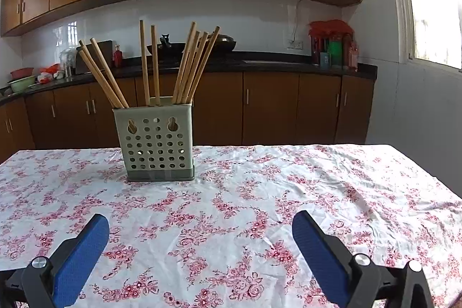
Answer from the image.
Which way should I slide the picture under the crop box to centre the perforated holder at (154, 135), left or right?
right
Which side should I shove the perforated holder at (154, 135) from, right or left, so it slides out of the frame across the closer side edge?
right
